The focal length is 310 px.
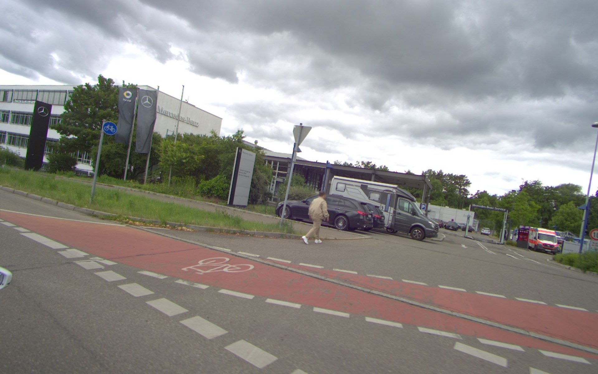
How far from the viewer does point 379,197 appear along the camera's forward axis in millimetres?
18261

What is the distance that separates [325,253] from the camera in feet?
26.5

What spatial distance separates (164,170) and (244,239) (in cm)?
1636

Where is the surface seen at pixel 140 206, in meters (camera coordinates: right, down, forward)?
(-6.03, 0.41, 11.63)

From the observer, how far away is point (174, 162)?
1883cm

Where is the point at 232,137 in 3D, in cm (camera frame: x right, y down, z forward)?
(-419, -342, 1901)

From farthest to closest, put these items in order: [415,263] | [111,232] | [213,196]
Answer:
[213,196]
[415,263]
[111,232]

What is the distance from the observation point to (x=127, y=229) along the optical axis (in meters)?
8.17

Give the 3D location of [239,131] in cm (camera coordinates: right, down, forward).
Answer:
(-391, -392, 1977)

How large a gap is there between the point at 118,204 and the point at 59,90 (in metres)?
51.4

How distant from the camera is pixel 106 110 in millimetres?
28082

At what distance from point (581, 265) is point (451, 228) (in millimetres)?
39284

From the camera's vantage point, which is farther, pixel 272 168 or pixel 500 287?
pixel 272 168

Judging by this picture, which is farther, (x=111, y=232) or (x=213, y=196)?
(x=213, y=196)

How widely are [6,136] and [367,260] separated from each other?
7387cm

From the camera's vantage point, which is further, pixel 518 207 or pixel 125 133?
pixel 518 207

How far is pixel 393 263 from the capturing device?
312 inches

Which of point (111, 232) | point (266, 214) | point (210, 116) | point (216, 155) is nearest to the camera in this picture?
point (111, 232)

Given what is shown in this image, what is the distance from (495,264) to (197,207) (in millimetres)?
12347

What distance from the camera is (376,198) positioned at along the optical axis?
60.1ft

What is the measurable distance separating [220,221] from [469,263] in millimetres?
8018

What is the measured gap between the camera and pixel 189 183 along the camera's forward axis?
18521mm

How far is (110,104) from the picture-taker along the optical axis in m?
29.2
